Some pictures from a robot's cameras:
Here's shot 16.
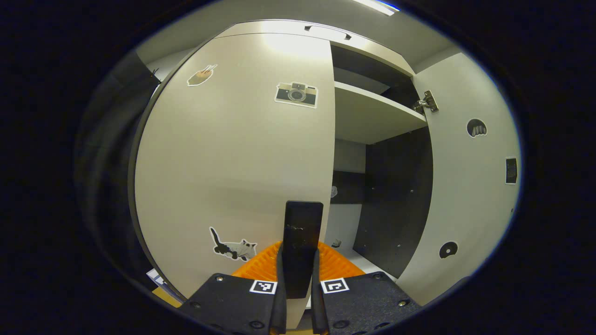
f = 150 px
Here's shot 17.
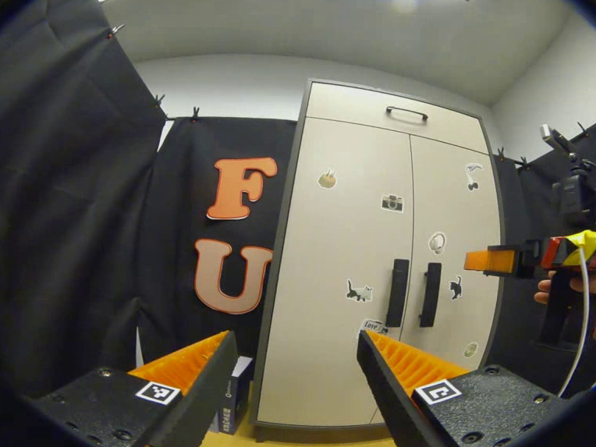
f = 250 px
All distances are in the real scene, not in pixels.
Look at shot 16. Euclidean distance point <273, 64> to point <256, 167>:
176 mm
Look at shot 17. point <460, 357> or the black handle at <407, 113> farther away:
the black handle at <407, 113>
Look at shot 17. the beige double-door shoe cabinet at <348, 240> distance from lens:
484 mm
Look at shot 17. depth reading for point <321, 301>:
453 mm
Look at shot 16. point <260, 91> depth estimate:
164 mm
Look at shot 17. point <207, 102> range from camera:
1952 mm
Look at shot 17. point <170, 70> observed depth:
2055 mm
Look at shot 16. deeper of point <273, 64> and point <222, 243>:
point <273, 64>
